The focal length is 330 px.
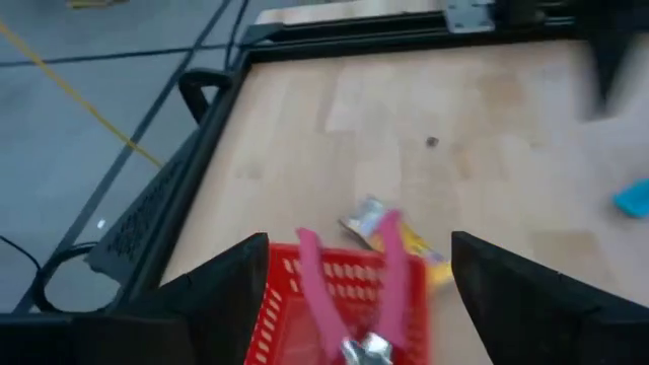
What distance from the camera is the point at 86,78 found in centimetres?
236.0

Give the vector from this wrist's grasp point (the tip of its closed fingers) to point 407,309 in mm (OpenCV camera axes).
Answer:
(32, 46, 63)

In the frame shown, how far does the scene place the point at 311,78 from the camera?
1.427 ft

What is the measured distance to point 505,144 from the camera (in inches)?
12.51

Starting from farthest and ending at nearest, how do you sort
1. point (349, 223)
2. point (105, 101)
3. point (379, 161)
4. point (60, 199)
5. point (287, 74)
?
1. point (105, 101)
2. point (60, 199)
3. point (287, 74)
4. point (379, 161)
5. point (349, 223)

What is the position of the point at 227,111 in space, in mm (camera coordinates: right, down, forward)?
(-124, -94, 409)

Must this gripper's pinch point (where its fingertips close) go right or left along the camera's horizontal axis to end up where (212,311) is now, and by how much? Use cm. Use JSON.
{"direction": "left", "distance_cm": 3.4}

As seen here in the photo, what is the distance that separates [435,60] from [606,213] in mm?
261

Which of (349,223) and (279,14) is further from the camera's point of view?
(279,14)

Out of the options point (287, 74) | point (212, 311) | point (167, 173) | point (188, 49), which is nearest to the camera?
point (212, 311)

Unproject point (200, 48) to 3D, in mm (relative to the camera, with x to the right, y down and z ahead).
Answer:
(-943, -1025, 2421)

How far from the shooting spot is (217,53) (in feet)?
7.704

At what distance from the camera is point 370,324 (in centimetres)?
21.8

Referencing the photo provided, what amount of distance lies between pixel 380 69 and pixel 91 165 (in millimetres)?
1840

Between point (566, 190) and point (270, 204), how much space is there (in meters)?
0.260

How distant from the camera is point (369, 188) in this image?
1.008ft

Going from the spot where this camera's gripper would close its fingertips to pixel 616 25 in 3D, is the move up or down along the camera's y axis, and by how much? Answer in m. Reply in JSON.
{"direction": "up", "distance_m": 0.103}

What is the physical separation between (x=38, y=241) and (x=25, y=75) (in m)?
1.866

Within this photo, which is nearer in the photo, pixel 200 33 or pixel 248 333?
pixel 248 333

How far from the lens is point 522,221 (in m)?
0.264

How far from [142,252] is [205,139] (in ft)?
0.461

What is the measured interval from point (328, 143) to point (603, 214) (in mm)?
248

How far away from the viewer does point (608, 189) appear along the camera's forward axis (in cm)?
27.2

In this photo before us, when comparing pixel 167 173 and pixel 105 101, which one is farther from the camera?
pixel 105 101

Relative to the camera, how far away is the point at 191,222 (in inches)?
12.15

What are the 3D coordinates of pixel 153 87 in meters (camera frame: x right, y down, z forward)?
(-1.143, -0.649, 2.146)

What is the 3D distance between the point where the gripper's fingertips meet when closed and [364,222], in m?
0.165
